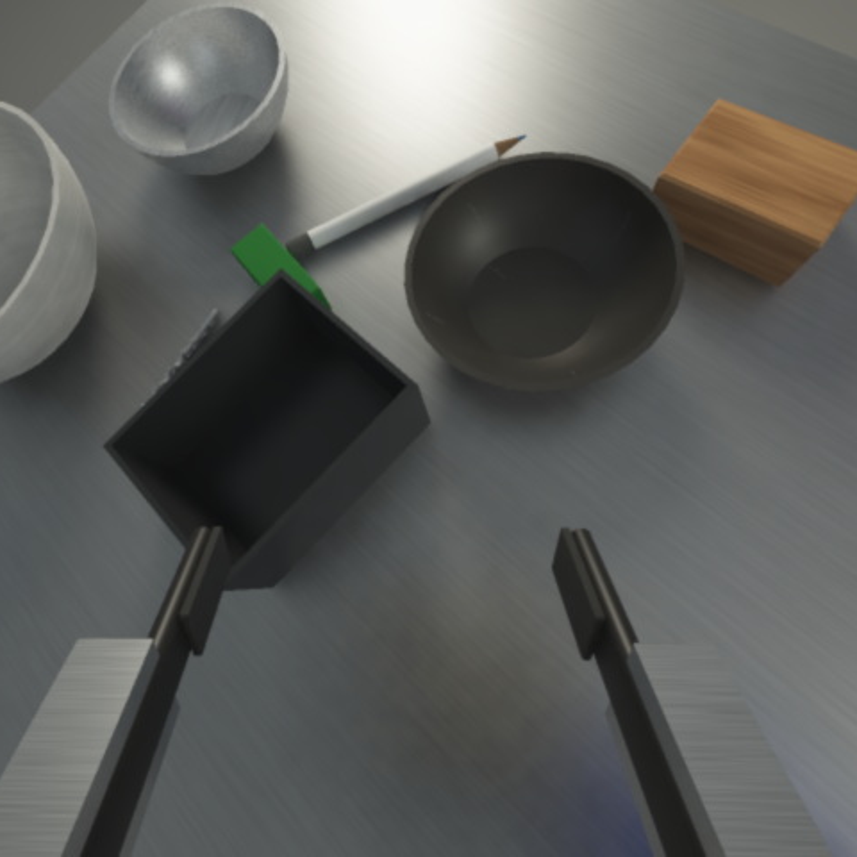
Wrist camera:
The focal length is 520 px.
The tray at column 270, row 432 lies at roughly 24.2 cm from the camera.
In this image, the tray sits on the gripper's left.
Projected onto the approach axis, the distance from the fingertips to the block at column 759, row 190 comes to 11.0 cm.
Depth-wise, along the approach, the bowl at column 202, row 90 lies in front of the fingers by 24.8 cm.
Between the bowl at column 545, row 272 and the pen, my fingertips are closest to the bowl.
